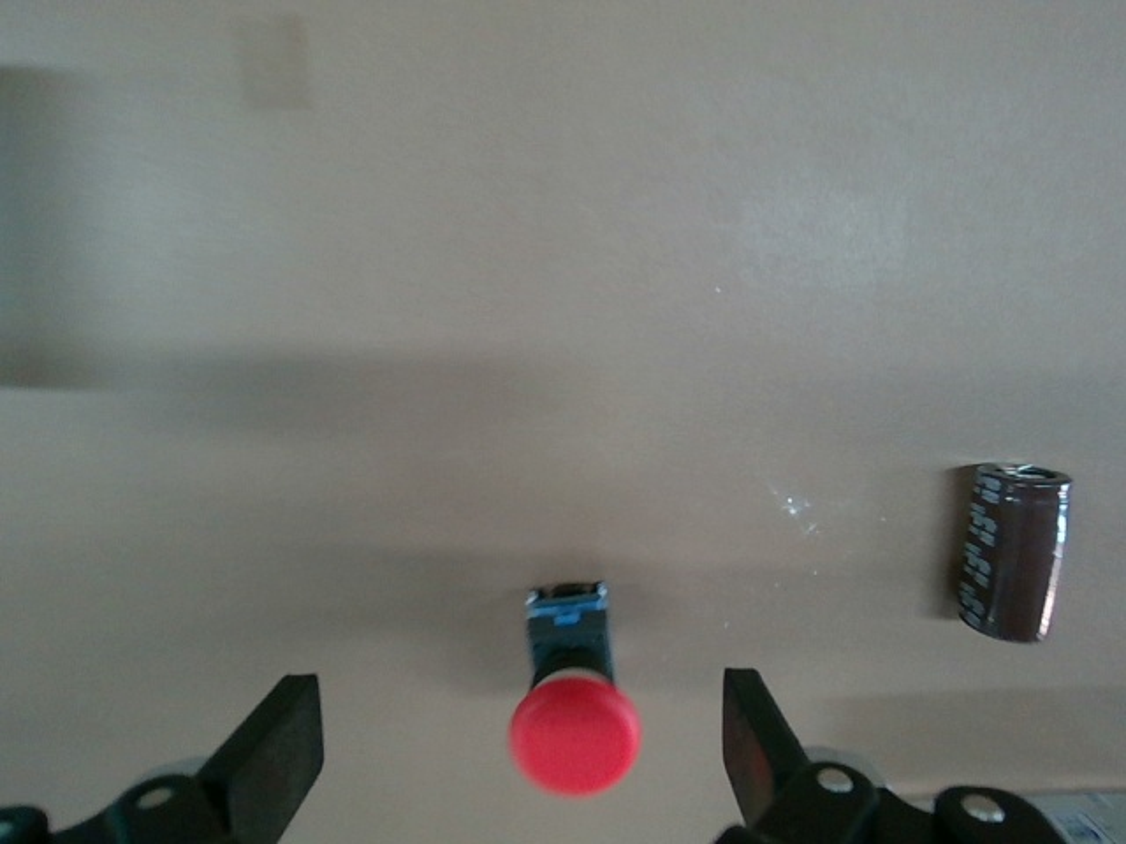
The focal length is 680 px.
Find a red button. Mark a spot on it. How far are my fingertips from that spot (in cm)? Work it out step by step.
Where the fingertips would meet: pixel (525, 687), depth ≈ 16.4 cm
Red button: pixel (576, 728), depth ≈ 19.8 cm
Ahead = object depth − fingertip depth = 19.8 − 16.4 = 3.4 cm
Right of the fingertips ≈ 1.3 cm
Down from the fingertips ≈ 2.5 cm
Distance = √(ahead² + right² + down²) = √(3.4² + 1.3² + 2.5²) = 4.4 cm
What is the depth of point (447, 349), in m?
0.249
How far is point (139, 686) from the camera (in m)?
0.272
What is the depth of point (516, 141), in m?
0.235
